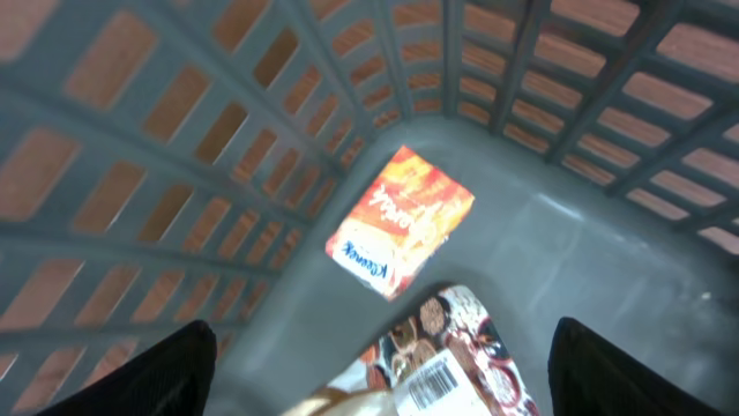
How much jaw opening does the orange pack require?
Just about 5.0 cm.

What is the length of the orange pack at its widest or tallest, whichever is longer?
I'd put the orange pack at 7.5 cm.

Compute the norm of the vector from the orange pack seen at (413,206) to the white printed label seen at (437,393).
Close to 9.7 cm.

